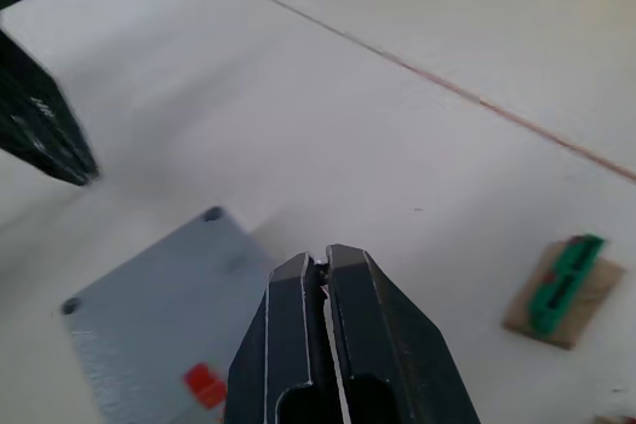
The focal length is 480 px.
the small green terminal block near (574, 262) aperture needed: 1.3 centimeters
